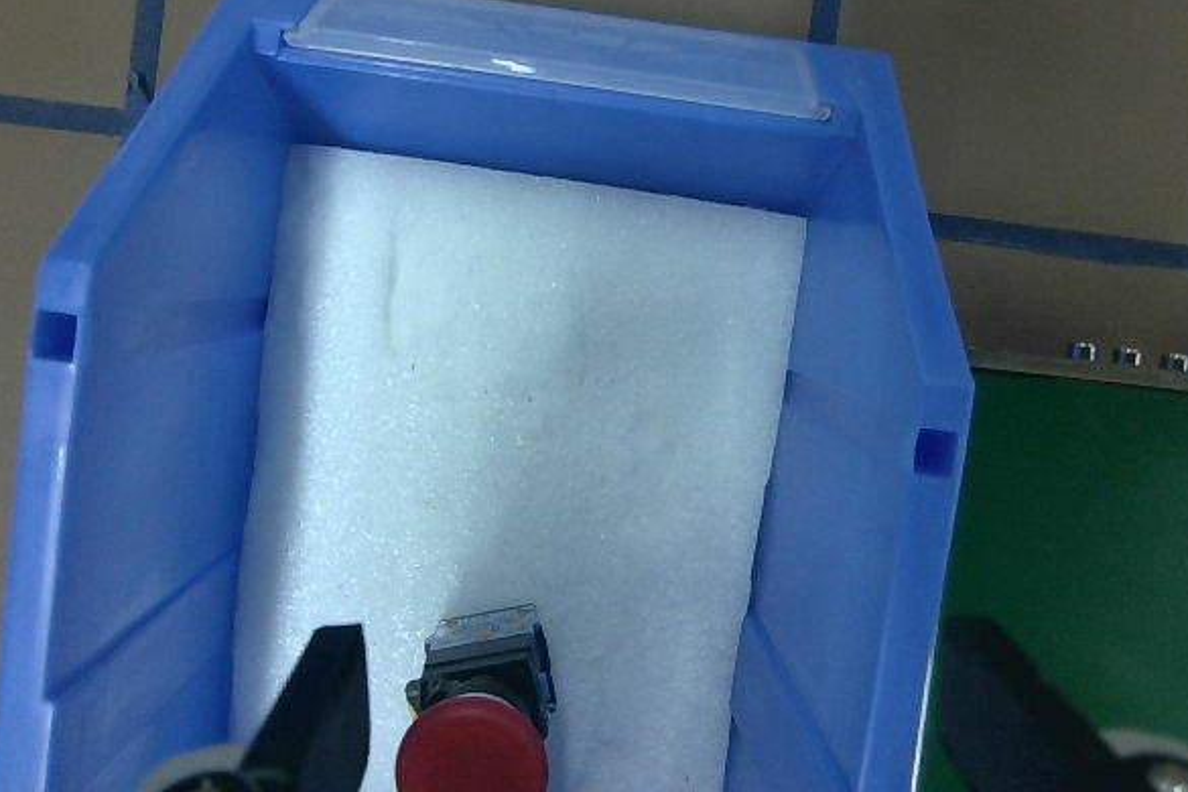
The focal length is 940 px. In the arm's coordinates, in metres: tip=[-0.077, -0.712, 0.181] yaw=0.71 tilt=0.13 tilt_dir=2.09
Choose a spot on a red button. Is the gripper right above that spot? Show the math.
Red button: at (472, 742)
Going straight down, the gripper lands at: (605, 487)
Offset right in the picture ≈ -0.038 m
Offset up in the picture ≈ -0.050 m
Picture right, in the arm's axes = (cos(yaw), sin(yaw)) = (cos(0.71), sin(0.71)) = (0.758, 0.652)
Picture up, in the arm's axes = (-sin(yaw), cos(yaw)) = (-0.652, 0.758)
Move = offset right × picture right + offset up × picture up = -0.038 × (0.758, 0.652) + (-0.050) × (-0.652, 0.758) = (0.004, -0.063) m
Goal = tip + move = (-0.077, -0.712) + (0.004, -0.063) = (-0.073, -0.775) m
Length of the move = √(0.004² + (-0.063)²) = 0.063 m
Lined up (within 0.02 m)? 0.063 ≥ 0.02, so no
